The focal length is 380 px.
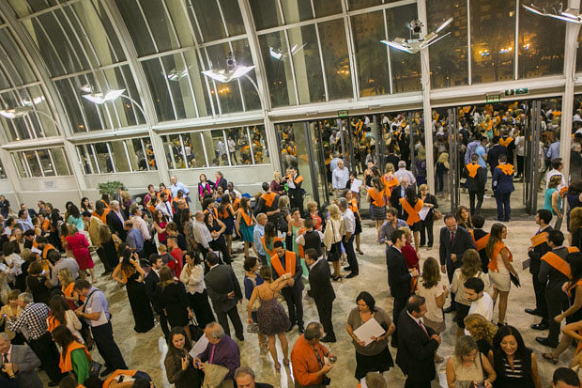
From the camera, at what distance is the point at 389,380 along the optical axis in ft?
17.4

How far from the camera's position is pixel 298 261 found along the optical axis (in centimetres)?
636

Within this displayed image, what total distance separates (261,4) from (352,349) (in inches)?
427

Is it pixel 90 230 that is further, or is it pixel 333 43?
pixel 333 43

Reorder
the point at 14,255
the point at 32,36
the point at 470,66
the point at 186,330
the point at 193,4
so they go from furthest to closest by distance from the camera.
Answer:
the point at 32,36 → the point at 193,4 → the point at 470,66 → the point at 14,255 → the point at 186,330

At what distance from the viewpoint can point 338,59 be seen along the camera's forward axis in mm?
12063

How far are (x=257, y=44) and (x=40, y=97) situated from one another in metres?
12.1

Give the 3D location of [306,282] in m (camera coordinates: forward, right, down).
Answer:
(8.45, 0.34, 1.97)

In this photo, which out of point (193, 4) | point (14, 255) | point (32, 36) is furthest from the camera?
point (32, 36)

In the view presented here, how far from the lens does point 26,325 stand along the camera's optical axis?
564 cm

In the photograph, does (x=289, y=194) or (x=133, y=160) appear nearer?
(x=289, y=194)

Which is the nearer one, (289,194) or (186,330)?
(186,330)

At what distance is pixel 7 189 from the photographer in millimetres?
21054

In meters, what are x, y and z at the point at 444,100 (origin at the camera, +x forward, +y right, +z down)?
(10.76, 4.31, -2.60)

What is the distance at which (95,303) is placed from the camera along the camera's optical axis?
562 cm

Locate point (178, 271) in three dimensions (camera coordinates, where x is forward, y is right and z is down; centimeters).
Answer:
(692, -205, 141)

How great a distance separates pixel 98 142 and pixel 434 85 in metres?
14.5

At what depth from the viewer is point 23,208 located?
11.4m

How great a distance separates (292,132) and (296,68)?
2.14 m

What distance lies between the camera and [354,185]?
35.0 ft

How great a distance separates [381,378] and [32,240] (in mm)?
8791

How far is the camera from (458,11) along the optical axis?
1031 centimetres

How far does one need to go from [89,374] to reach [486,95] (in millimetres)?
10772
